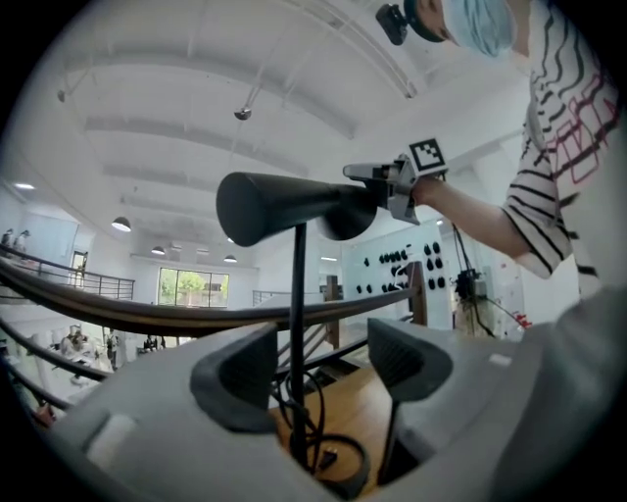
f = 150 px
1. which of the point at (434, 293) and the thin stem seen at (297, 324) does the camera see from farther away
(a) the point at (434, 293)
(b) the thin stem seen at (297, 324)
a
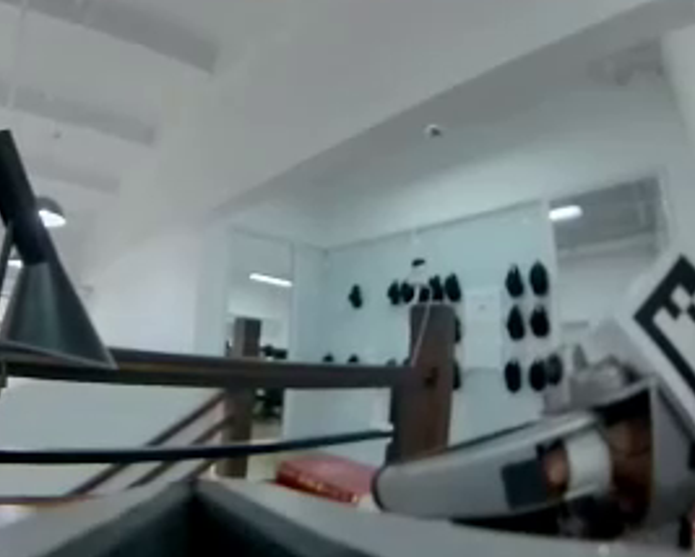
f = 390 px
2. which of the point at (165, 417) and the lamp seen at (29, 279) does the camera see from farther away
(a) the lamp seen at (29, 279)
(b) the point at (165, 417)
b
